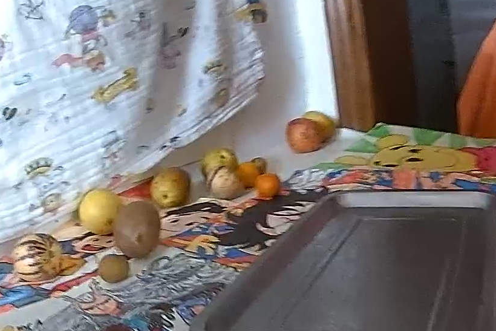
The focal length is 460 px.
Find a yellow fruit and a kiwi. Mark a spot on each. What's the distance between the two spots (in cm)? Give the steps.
Yellow fruit: at (100, 204), depth ≈ 51.3 cm
Kiwi: at (137, 221), depth ≈ 43.1 cm
Difference in the image plane ≈ 7.3 cm
Depth difference = 51.3 − 43.1 = 8.2 cm
Straight-line distance = √(difference in the image plane² + depth difference²) = √(7.3² + 8.2²) = 11.0 cm
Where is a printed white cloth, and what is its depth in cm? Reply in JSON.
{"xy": [16, 8], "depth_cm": 40.5}
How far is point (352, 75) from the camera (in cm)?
79.2
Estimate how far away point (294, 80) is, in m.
0.843
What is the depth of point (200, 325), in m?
0.298
